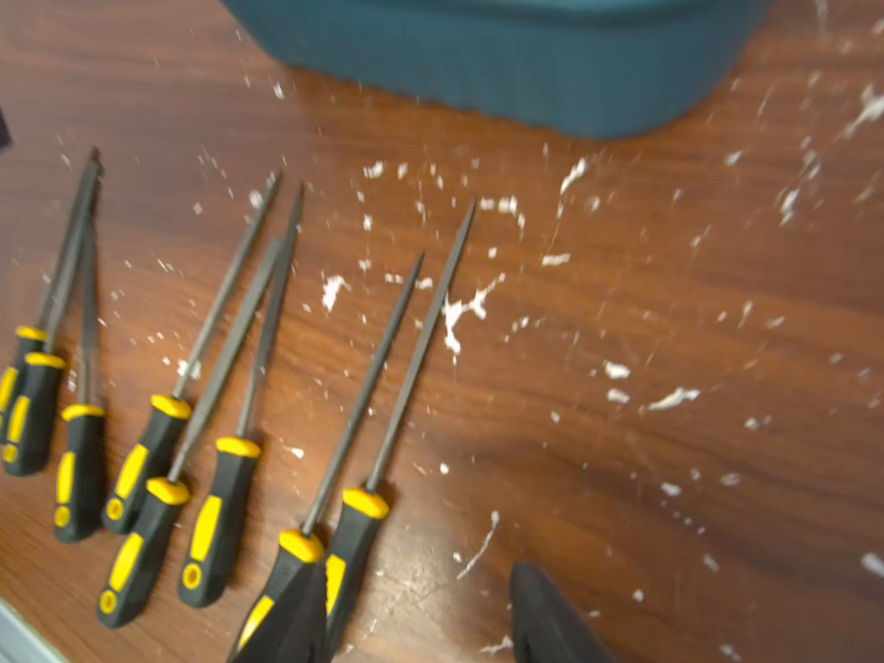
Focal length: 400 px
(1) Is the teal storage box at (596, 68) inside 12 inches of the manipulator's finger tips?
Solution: yes
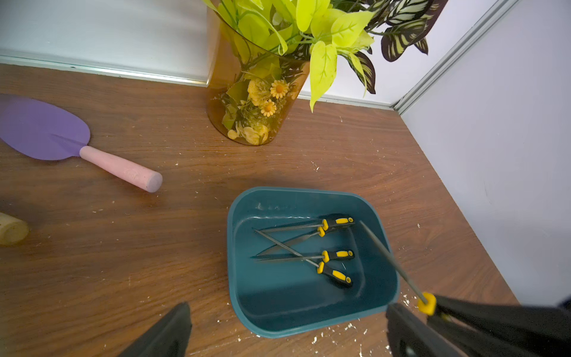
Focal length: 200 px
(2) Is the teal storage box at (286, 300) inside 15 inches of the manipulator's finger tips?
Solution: yes
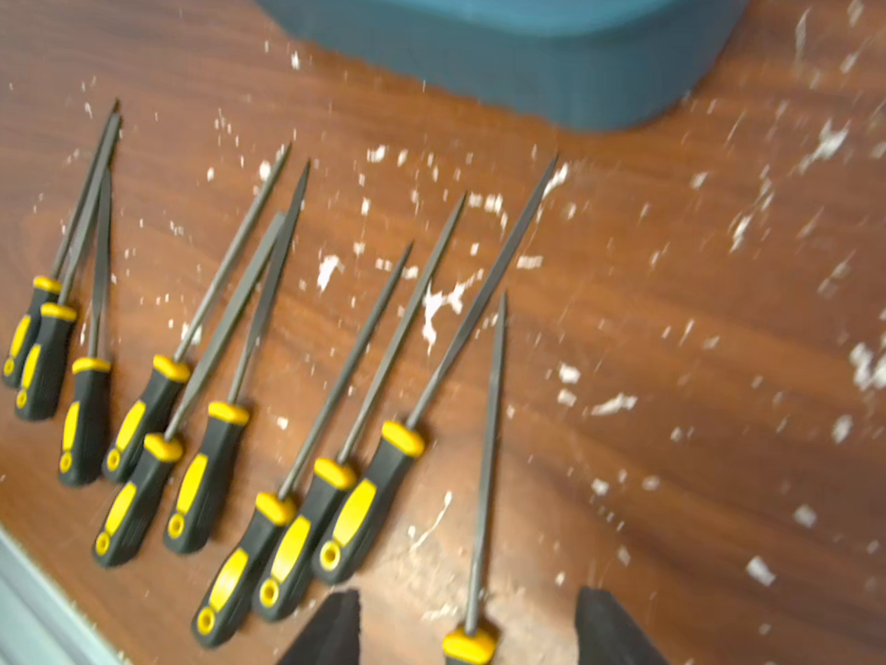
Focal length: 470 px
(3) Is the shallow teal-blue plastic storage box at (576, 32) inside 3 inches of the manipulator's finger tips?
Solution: no
